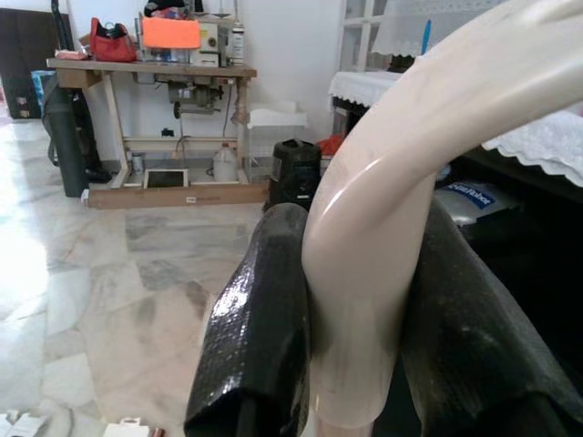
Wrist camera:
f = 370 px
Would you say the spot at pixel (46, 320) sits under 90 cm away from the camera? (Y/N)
N
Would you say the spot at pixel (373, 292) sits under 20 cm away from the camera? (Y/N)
Y
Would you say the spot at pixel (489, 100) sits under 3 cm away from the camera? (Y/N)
N
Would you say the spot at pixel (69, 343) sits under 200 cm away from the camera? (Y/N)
Y
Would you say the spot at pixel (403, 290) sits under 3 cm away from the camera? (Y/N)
N
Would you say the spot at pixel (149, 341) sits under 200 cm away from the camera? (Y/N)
Y
